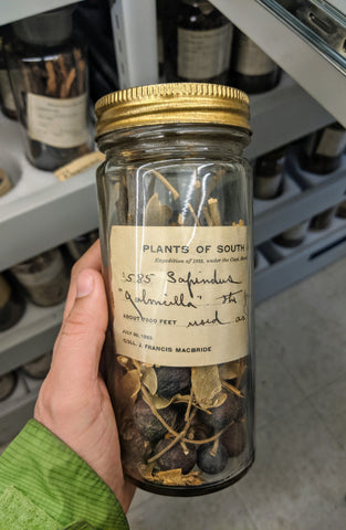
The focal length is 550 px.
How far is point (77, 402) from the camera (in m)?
0.26
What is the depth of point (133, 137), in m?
0.23
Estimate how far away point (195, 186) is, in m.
0.23
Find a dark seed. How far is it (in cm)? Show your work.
Position in the image: (151, 421)
Endpoints: (133, 413), (174, 427)
Span in the image = sqrt((174 - 133)**2 + (427 - 413)**2) = 43 px
Real span ~ 1.9 cm
Depth = focal length * real span / span in the image = 550 * 1.9 / 43 = 24.3 cm
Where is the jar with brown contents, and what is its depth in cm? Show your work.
Position in the image: (179, 282)
Endpoints: (169, 86), (186, 494)
Span in the image = sqrt((186 - 169)**2 + (494 - 86)**2) = 408 px
Real span ~ 17.1 cm
Depth = focal length * real span / span in the image = 550 * 17.1 / 408 = 23.1 cm
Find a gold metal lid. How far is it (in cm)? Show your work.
Position in the image: (173, 106)
Endpoints: (95, 109), (248, 103)
Span in the image = sqrt((248 - 95)**2 + (109 - 103)**2) = 153 px
Real span ~ 6.0 cm
Depth = focal length * real span / span in the image = 550 * 6.0 / 153 = 21.6 cm
